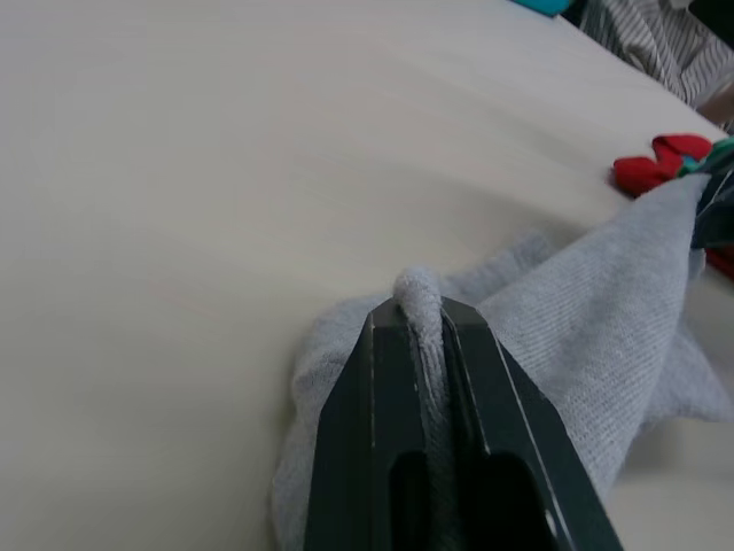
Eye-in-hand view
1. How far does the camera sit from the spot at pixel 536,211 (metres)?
0.24 m
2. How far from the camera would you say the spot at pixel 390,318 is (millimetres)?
77 mm
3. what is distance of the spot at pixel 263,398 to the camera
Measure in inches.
4 in
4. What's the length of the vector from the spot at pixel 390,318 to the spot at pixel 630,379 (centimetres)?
6 cm
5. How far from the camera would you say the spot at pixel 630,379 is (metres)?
0.09 m
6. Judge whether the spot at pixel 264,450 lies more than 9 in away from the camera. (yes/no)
No
